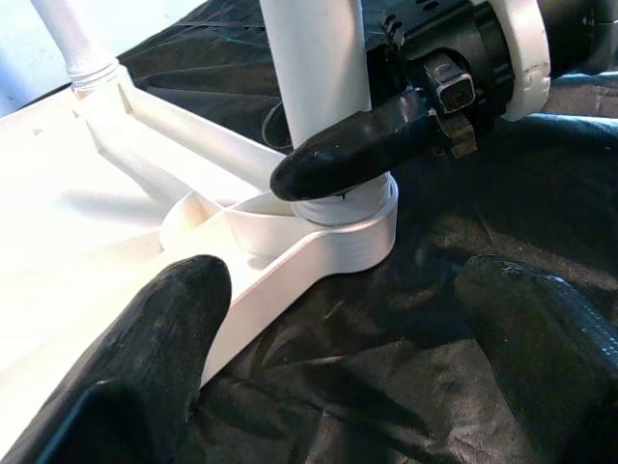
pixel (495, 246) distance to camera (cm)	17.8
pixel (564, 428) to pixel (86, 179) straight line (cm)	29.4
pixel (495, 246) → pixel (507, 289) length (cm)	10.9
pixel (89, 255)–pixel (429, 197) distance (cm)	18.2
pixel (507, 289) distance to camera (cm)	7.9
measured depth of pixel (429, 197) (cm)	20.7
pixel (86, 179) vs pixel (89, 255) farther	pixel (86, 179)
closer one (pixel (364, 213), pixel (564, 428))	pixel (564, 428)
